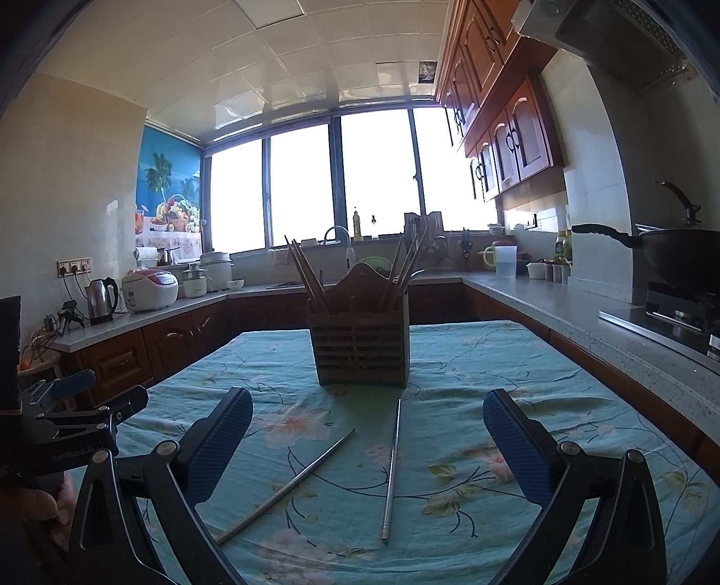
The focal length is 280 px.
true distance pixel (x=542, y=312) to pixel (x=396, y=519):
55.1 centimeters.
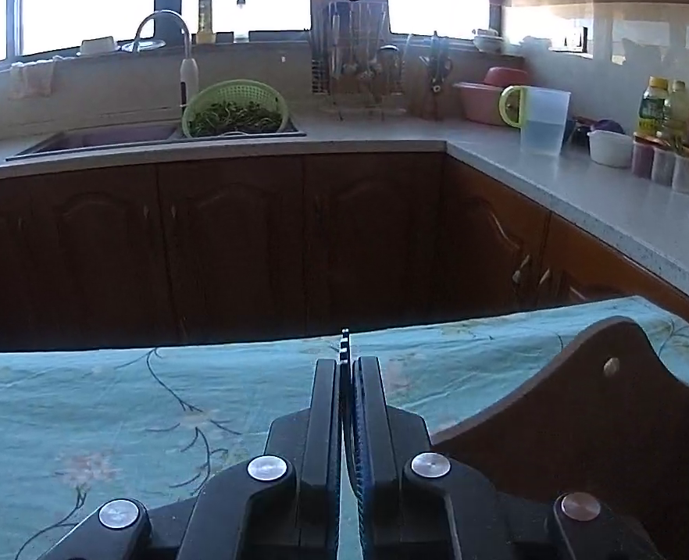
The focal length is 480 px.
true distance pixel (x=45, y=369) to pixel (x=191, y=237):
78.8 centimeters.
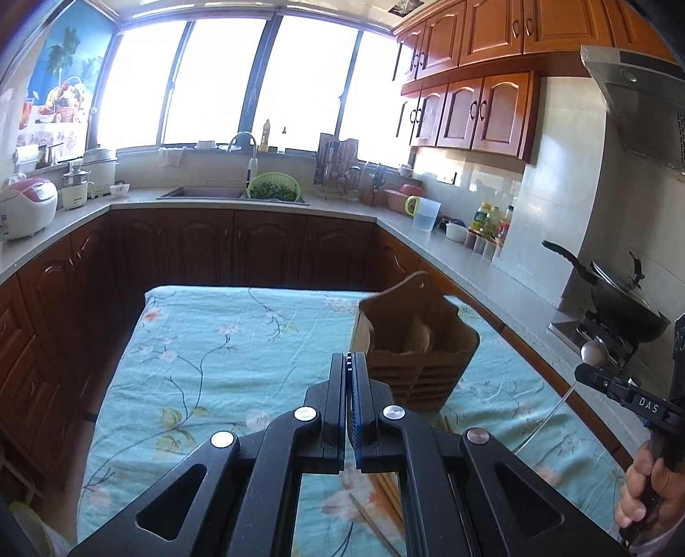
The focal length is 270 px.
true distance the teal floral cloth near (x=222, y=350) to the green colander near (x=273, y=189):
122.9 centimeters.
